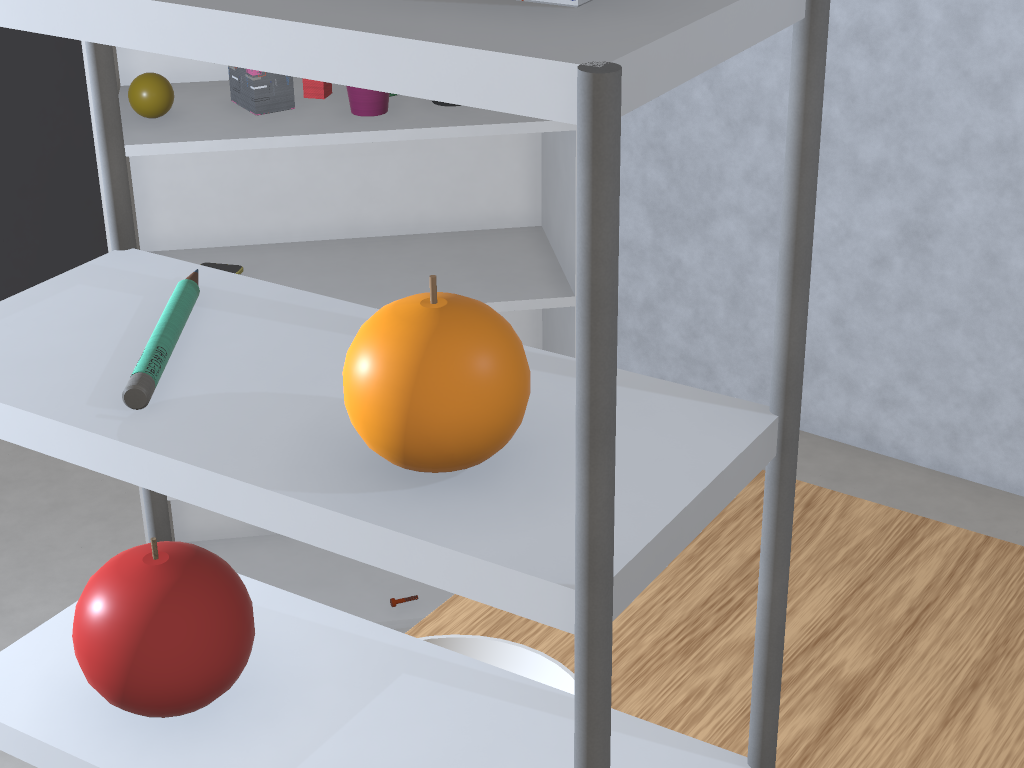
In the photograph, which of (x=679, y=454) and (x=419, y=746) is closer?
(x=679, y=454)

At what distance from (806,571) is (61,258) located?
8.726 feet

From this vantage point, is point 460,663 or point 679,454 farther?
point 460,663

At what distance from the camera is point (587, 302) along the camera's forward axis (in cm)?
47.9

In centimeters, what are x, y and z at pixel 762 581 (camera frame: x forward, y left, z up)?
(67.6, -10.2, -8.1)

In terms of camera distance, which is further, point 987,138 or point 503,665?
point 987,138

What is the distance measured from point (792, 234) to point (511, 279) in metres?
1.999

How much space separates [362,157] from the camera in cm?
271.3

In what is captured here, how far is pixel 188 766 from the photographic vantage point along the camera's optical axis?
0.723m

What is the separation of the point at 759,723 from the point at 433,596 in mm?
2127

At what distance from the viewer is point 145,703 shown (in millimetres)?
725

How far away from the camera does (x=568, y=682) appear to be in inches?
39.60

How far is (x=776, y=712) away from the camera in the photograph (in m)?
0.704

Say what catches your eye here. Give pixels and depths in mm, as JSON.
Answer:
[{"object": "pen", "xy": [161, 343], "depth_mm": 684}]

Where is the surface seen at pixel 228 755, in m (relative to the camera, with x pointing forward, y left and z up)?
(0.730, 0.125, -0.164)

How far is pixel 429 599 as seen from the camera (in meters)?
2.799

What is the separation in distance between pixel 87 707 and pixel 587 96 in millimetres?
441

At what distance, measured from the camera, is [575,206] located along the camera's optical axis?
8.109ft
